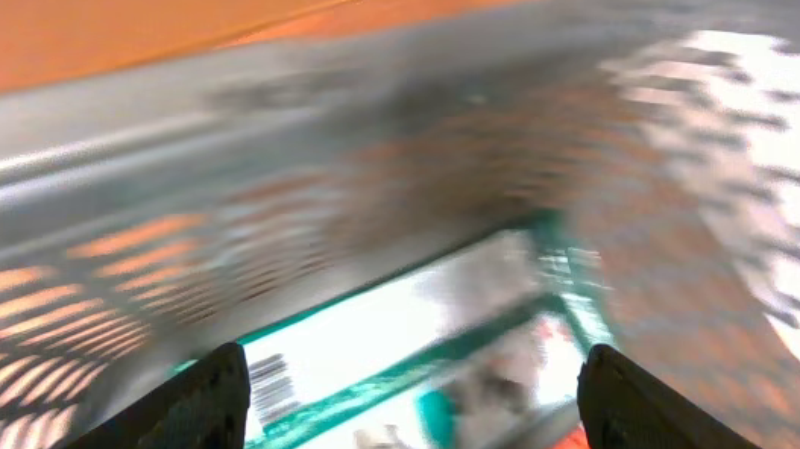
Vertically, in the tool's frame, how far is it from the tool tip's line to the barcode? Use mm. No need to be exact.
Down by 172 mm.
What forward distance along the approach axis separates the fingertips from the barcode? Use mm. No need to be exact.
Roughly 151 mm.
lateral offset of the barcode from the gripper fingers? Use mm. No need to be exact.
Left by 85 mm.
